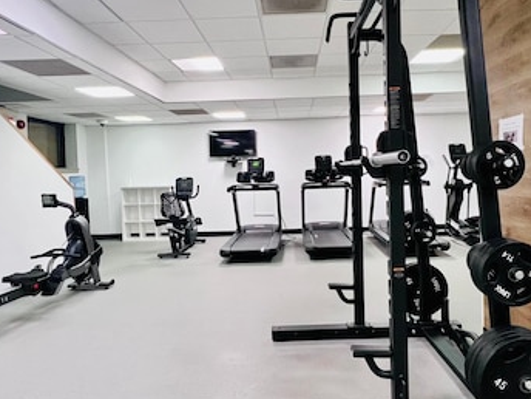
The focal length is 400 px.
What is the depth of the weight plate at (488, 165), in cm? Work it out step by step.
Edges: (459, 165), (525, 165)
True size ≈ 32.4 cm
Apparent size = 525 − 459 = 66 px
Distance from the camera = focal length × true size / apparent size = 400 × 32.4 / 66 = 196.4 cm
